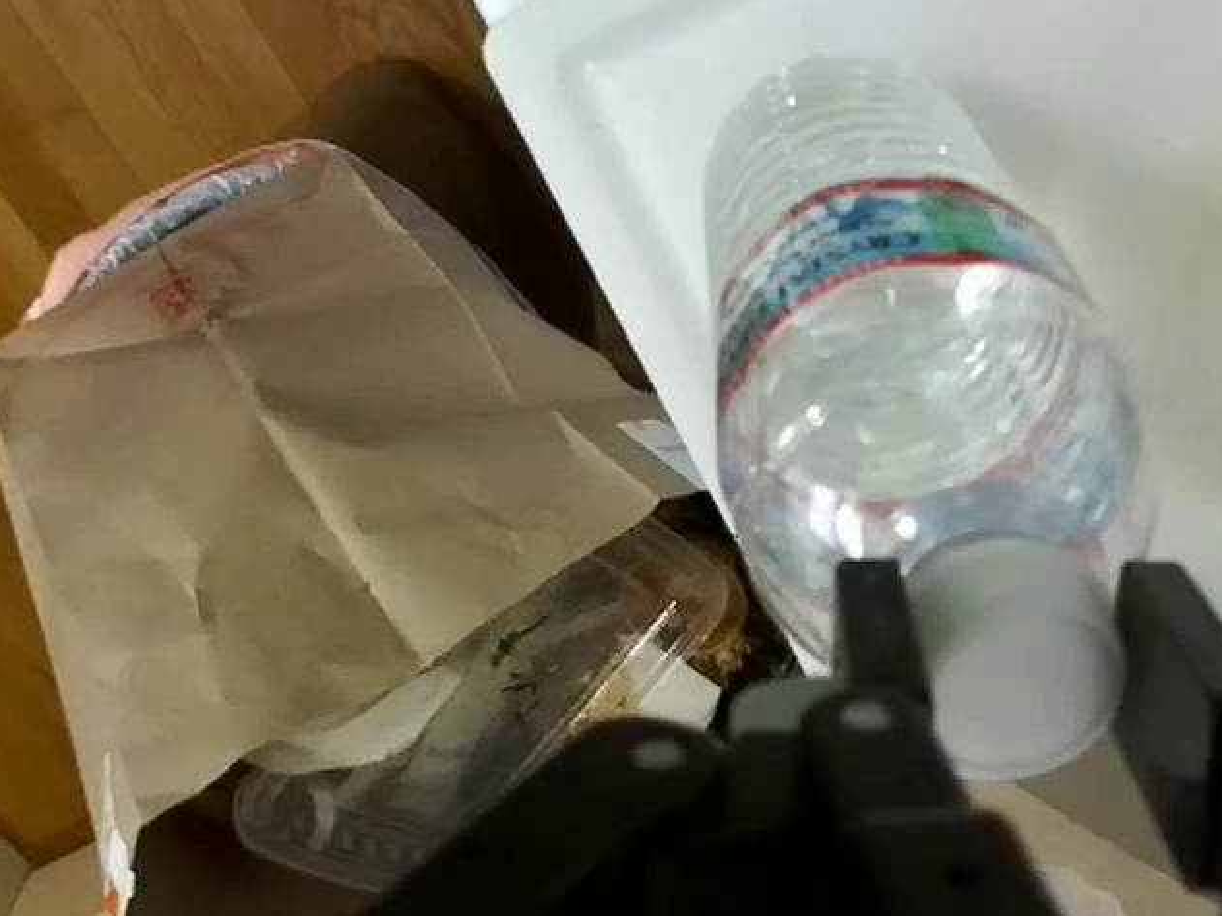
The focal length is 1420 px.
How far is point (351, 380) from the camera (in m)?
0.625
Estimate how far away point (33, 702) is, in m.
1.499
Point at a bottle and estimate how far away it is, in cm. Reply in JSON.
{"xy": [930, 423], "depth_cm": 19.4}
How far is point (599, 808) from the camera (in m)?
0.112
